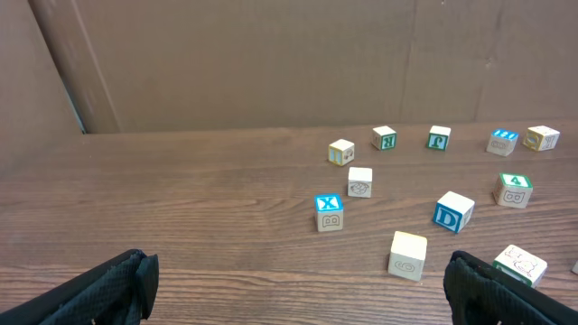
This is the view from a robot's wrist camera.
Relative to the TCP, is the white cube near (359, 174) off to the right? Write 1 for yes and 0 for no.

1

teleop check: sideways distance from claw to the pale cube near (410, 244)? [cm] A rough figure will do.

12 right

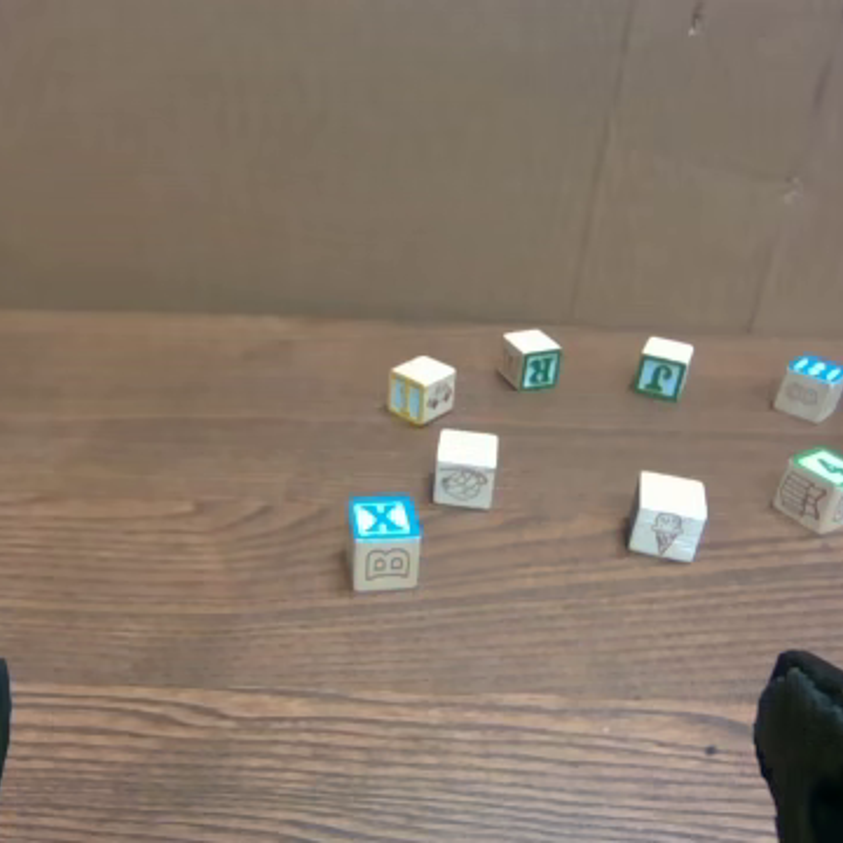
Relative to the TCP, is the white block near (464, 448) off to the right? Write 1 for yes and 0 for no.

1

